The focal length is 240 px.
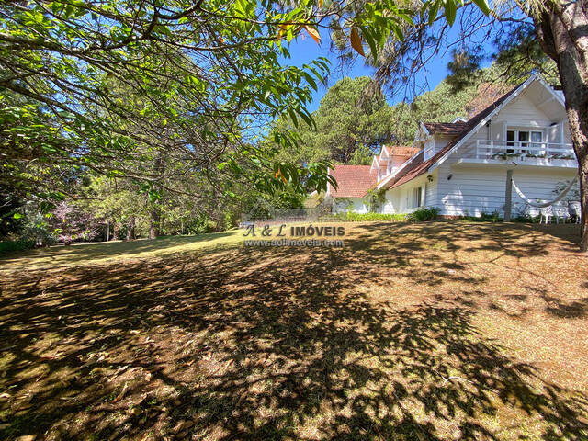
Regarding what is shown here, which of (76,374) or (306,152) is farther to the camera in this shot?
(306,152)

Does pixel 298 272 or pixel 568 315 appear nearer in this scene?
pixel 568 315

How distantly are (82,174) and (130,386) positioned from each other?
3.29 metres

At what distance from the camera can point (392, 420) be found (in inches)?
73.7

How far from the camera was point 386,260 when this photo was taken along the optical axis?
555 cm

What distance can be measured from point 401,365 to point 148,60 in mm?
4638

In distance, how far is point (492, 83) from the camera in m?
7.59

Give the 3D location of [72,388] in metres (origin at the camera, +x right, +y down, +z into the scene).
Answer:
(-1.90, 1.44, 2.08)

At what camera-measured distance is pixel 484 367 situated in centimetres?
238

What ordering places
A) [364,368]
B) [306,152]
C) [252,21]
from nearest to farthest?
[252,21] → [364,368] → [306,152]

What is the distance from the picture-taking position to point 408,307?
3.51 m

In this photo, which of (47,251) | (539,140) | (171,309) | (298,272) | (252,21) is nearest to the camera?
(252,21)

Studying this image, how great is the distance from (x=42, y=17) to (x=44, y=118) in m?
1.08

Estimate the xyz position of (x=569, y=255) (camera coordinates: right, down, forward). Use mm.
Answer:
(5361, 689, 4730)

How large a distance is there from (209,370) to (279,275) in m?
2.88

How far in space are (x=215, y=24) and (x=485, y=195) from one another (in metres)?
14.1

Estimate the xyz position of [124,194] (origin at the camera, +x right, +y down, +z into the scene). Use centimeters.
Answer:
(-864, -133, 1238)

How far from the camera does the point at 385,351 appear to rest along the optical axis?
2.60 metres

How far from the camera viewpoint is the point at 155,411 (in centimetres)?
189

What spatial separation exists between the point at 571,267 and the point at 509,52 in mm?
6547

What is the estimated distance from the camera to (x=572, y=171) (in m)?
11.8

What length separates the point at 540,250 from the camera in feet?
16.9
